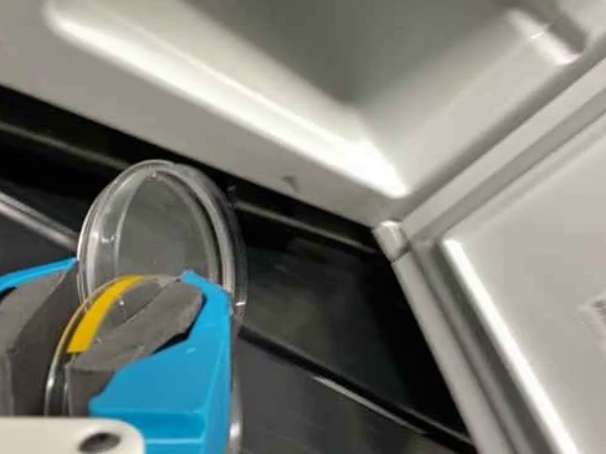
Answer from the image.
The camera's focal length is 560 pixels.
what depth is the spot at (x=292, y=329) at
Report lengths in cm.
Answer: Close to 33.7 cm.
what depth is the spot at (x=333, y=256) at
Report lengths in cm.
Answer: Close to 43.4 cm.
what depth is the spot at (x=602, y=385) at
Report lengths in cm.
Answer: Close to 28.8 cm.
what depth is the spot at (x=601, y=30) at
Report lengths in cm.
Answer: Close to 34.2 cm.
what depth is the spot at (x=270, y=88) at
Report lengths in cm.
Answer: Close to 36.1 cm.
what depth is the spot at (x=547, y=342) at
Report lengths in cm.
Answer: Close to 31.6 cm.
